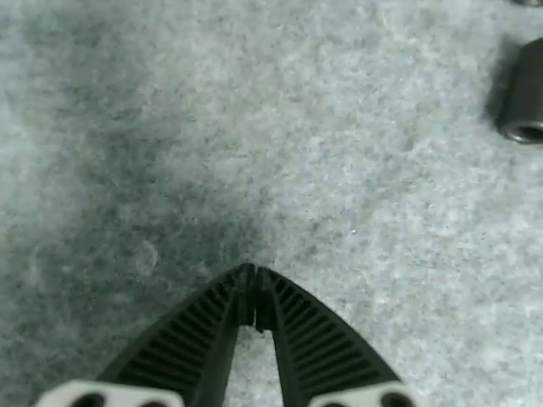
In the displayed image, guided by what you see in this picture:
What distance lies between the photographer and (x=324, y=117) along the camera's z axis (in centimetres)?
14.2

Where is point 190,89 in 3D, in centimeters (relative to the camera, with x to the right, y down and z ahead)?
(-3.4, -4.3, 14.2)

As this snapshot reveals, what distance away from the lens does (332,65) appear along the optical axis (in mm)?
145

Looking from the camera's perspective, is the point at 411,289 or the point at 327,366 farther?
the point at 411,289

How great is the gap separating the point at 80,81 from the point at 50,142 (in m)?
0.025

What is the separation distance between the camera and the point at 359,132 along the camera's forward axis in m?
0.141

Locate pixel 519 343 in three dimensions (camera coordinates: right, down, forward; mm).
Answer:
(82, 48, 132)

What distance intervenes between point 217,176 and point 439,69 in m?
0.093

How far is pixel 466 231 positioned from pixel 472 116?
43 mm

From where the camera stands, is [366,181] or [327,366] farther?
[366,181]

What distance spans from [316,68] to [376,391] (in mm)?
112

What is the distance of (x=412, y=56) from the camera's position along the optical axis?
0.480 ft

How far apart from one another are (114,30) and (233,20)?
45mm

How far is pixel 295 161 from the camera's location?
13.9cm

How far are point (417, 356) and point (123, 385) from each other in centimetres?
9.7

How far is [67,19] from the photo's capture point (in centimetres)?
14.5

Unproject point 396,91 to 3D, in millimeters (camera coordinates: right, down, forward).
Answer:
(43, -42, 144)

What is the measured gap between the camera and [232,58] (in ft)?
0.473

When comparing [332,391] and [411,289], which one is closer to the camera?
[332,391]

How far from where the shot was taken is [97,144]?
0.138 meters

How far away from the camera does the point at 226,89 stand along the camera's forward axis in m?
0.143
